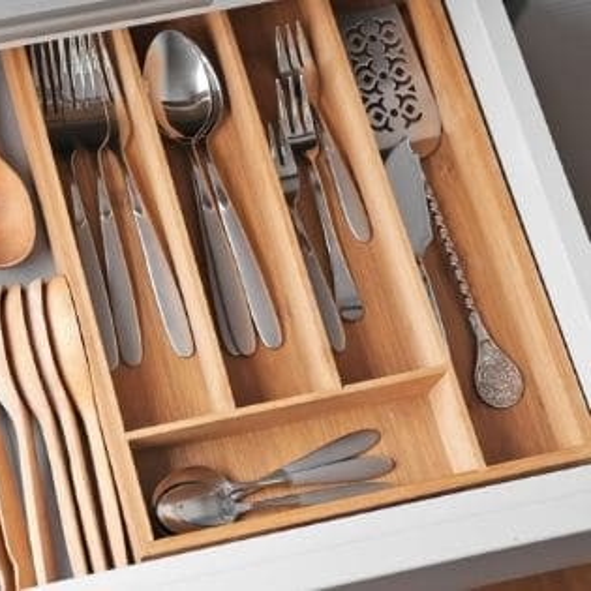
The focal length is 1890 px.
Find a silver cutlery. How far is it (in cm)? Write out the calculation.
Location: (139, 214)
Endpoints: (94, 38), (184, 353)
Span in pixels = sqrt((184 - 94)^2 + (353 - 38)^2) = 328 px
Real span: about 19.1 cm
Depth = focal length * real span / span in pixels = 1890 * 19.1 / 328 = 110.1 cm
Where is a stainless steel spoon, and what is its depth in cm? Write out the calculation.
Location: (214, 207)
Endpoints: (166, 30), (252, 349)
Span in pixels = sqrt((252 - 166)^2 + (349 - 30)^2) = 330 px
Real span: about 19.8 cm
Depth = focal length * real span / span in pixels = 1890 * 19.8 / 330 = 113.4 cm
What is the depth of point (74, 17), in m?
0.998
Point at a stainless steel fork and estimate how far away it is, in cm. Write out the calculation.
Location: (66, 149)
Endpoints: (47, 44), (115, 366)
Span in pixels = sqrt((115 - 47)^2 + (366 - 44)^2) = 329 px
Real span: about 19.6 cm
Depth = focal length * real span / span in pixels = 1890 * 19.6 / 329 = 112.6 cm
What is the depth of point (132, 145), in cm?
113.7
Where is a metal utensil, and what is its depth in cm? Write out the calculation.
Location: (423, 130)
Endpoints: (366, 14), (505, 408)
Span in pixels = sqrt((505 - 366)^2 + (408 - 14)^2) = 418 px
Real span: about 25.4 cm
Depth = focal length * real span / span in pixels = 1890 * 25.4 / 418 = 114.8 cm
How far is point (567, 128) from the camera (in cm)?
115.9
